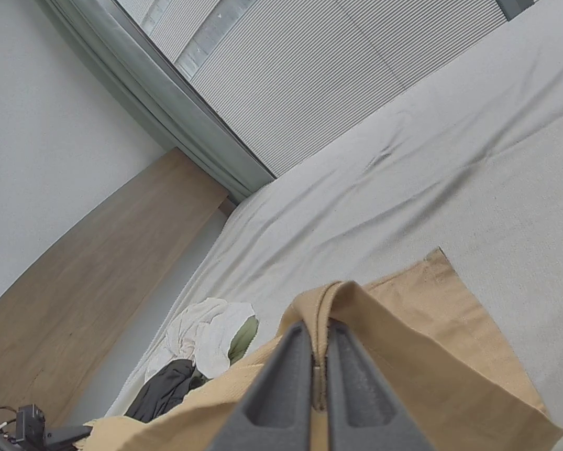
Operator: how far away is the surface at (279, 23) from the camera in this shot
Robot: Around 95.9 cm.
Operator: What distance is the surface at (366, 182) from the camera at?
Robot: About 56.8 cm from the camera.
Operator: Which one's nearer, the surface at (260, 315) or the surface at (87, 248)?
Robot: Should be the surface at (260, 315).
